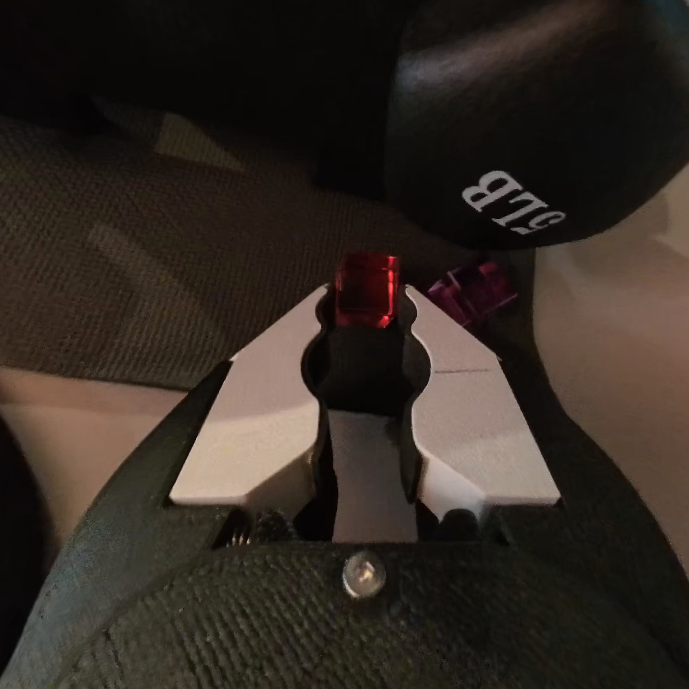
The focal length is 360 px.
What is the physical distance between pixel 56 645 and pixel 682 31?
0.14 m

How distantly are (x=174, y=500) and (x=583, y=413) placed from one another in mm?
183

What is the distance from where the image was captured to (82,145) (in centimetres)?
17.3

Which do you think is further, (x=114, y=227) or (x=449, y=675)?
(x=114, y=227)

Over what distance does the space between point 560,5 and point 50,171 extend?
201mm

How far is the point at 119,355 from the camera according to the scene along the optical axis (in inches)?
5.84

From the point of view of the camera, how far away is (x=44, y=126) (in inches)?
6.84

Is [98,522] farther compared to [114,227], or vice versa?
[114,227]

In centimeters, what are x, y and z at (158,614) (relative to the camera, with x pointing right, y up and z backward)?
(-2.3, -3.4, -5.1)

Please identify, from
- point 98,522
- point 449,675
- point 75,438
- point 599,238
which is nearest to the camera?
point 449,675

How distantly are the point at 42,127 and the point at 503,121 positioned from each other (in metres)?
0.21

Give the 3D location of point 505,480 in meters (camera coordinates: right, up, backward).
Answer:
(0.030, -0.025, -0.066)

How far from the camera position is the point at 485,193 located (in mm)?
90

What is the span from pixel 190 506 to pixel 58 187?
0.17 metres

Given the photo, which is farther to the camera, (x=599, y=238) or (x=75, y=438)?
(x=599, y=238)

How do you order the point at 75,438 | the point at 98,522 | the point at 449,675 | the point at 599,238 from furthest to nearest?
1. the point at 599,238
2. the point at 75,438
3. the point at 98,522
4. the point at 449,675

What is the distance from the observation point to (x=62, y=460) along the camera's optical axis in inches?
6.04

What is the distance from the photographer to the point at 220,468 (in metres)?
0.07

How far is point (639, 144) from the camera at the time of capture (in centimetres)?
7.3

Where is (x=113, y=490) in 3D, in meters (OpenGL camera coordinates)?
(-0.040, -0.026, -0.070)

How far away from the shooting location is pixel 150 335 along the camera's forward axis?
0.15m

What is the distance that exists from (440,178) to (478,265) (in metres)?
0.08

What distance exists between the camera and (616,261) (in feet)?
0.64
